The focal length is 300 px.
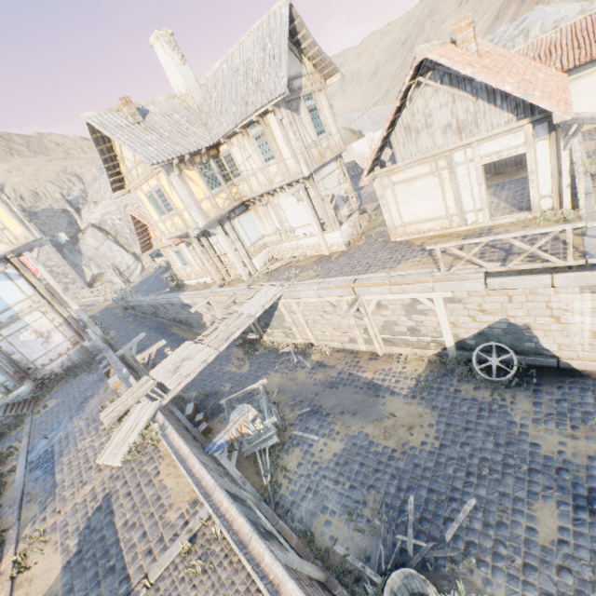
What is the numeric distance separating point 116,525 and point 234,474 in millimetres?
2797

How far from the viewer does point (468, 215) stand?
11.0 meters

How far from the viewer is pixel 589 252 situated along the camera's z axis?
7453 mm

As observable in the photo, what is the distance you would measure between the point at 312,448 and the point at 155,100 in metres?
17.4

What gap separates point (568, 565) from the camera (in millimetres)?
5645

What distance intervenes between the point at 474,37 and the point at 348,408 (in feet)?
43.2

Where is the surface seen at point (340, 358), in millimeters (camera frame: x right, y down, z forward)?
(1906, 2702, 13406)

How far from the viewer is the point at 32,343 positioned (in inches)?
651

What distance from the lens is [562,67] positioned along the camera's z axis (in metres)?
13.3

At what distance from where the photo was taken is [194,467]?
23.6 ft

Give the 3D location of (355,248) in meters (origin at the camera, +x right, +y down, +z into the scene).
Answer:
(2.80, -2.44, 14.59)

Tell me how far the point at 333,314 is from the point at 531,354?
6.84 meters

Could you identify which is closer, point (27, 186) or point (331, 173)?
point (331, 173)

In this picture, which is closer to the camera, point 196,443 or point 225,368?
point 196,443

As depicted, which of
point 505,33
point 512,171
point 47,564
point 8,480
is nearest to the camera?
point 47,564

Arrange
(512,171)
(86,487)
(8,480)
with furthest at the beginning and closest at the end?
1. (512,171)
2. (8,480)
3. (86,487)

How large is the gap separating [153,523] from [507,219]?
13.5 meters

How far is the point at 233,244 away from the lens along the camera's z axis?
56.7ft

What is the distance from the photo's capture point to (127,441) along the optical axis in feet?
29.8

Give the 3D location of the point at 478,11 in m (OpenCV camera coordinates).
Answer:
(40.78, -64.80, 67.44)

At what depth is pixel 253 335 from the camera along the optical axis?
17.9m

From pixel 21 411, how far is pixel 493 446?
2003 centimetres

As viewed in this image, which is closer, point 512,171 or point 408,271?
point 408,271
